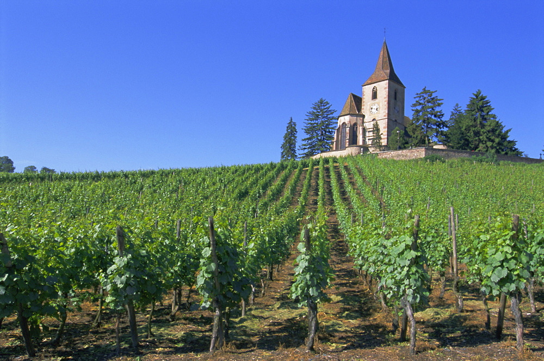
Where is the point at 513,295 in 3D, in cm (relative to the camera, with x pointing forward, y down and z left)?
(598, 192, -404)

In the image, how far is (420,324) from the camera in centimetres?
726

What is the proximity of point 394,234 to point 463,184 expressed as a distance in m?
20.8

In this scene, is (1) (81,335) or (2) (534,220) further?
(2) (534,220)

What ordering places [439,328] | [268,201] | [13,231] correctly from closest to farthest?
[13,231]
[439,328]
[268,201]

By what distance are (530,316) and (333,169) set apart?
94.0 ft

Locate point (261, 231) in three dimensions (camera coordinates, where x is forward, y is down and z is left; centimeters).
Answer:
(952, 134, 28)

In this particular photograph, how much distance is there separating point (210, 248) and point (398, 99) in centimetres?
5720

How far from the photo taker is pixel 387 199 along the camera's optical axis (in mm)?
21000

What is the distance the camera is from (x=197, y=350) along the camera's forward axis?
5.77m

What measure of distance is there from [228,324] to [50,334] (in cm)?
307

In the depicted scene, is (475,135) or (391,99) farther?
(391,99)

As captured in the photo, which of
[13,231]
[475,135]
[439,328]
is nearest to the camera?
[13,231]

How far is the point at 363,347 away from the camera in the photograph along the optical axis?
6055 millimetres

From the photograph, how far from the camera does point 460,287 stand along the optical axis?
32.5 ft

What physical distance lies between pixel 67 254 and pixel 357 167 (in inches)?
1301

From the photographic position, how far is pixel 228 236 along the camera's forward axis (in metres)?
6.02

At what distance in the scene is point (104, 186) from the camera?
25.4m

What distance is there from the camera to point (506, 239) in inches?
232

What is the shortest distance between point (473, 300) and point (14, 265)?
9384 millimetres

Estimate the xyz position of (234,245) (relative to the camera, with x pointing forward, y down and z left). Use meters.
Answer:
(6.29, 1.15, 0.66)

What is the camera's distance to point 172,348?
5.84 meters

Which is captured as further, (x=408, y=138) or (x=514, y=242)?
(x=408, y=138)
